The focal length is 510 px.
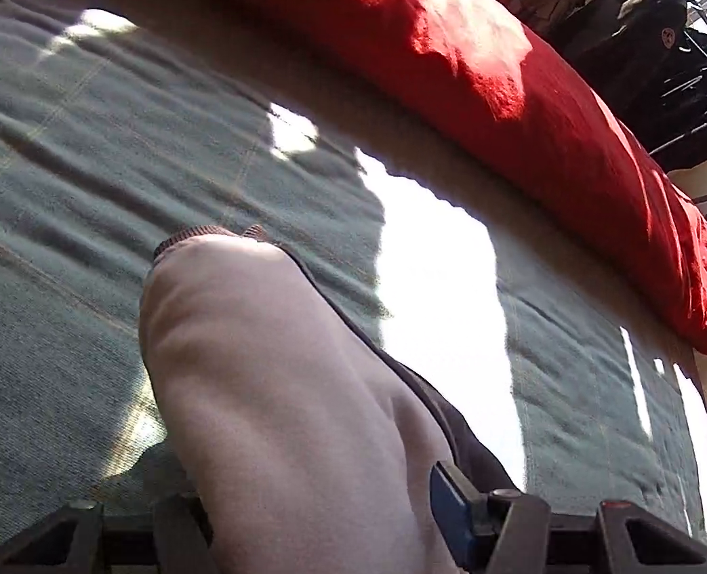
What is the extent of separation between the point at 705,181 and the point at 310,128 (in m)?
2.66

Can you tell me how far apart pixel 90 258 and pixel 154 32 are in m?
0.29

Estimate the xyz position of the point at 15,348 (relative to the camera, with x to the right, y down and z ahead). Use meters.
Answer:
(-0.179, 0.027, 0.223)

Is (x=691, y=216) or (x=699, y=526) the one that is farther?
(x=691, y=216)

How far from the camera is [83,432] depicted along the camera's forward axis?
225 mm

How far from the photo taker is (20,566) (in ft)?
0.19

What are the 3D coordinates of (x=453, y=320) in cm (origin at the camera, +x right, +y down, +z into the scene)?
(9.3, 3.0, 46.6)

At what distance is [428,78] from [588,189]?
302mm

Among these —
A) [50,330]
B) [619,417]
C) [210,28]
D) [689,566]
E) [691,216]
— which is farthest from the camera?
[691,216]

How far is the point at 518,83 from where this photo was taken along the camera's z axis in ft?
2.14

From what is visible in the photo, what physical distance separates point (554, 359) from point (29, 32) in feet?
2.08

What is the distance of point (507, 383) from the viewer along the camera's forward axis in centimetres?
46.3

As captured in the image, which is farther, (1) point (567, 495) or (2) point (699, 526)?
(2) point (699, 526)

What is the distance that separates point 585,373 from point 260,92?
0.49m

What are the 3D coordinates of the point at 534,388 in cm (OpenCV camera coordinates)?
(18.6, 10.1, 48.9)

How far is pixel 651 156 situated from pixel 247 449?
1.94m

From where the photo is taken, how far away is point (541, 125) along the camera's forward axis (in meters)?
0.65

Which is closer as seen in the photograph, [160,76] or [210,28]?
[160,76]

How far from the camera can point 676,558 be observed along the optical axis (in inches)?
2.57

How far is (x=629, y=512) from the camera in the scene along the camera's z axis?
8.1 cm

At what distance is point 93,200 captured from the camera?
11.92 inches

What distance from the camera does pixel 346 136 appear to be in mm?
526

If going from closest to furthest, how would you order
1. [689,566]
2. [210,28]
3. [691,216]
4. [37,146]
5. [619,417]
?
[689,566], [37,146], [210,28], [619,417], [691,216]
